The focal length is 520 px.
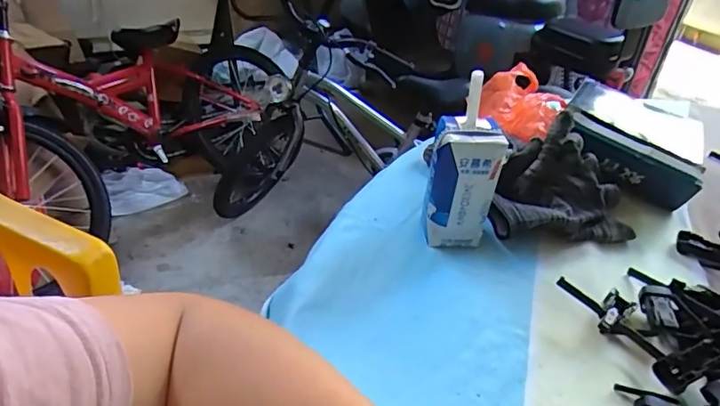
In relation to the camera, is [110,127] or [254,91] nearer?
[110,127]

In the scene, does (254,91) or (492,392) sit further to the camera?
(254,91)

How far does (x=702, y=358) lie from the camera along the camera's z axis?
13.00 inches

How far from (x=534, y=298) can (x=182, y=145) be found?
5.388 ft

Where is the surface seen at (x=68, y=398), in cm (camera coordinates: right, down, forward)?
(-12.0, 8.0, 21.4)

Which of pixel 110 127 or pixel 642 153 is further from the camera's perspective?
pixel 110 127

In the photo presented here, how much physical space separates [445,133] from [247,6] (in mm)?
2177

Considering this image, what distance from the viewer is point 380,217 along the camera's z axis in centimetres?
46.0

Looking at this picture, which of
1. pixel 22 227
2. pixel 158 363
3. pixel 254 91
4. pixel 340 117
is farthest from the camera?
pixel 254 91

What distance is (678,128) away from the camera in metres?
0.60

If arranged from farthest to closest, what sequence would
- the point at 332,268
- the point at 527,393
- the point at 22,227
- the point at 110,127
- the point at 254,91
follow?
the point at 254,91 → the point at 110,127 → the point at 22,227 → the point at 332,268 → the point at 527,393

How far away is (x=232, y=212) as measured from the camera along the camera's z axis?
1.74 m

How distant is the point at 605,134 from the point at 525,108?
0.300 ft

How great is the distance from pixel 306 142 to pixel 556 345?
1.99m

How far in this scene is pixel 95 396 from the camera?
0.736 feet

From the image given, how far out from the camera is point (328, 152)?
2.32 m

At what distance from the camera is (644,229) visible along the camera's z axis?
496mm

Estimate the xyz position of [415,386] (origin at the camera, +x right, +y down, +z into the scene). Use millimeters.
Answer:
(35, 114, 323)

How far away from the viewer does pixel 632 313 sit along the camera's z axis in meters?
0.39

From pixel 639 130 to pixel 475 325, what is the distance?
34.9 cm

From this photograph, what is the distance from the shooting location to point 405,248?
42.9cm

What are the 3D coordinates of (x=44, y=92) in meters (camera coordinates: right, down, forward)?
(-0.918, -0.321, 1.510)

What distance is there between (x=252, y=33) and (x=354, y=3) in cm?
56.8
